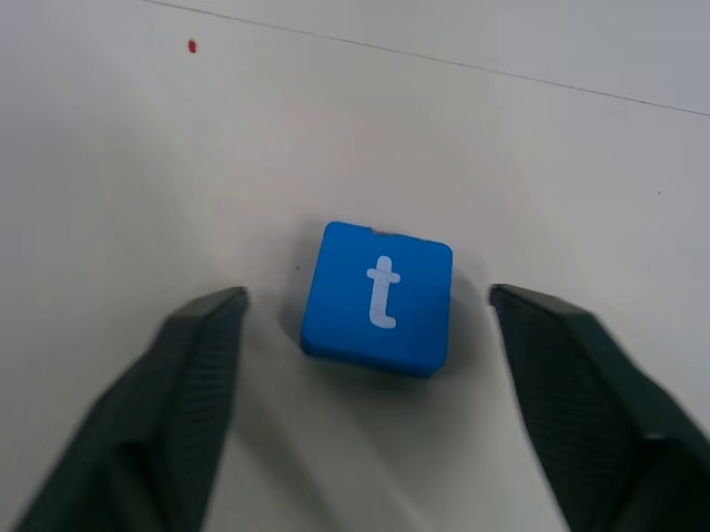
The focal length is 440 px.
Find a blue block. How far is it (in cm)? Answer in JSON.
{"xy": [377, 296], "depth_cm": 9.6}
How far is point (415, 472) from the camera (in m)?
0.089
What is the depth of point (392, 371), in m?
0.091
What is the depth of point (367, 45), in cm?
15.5
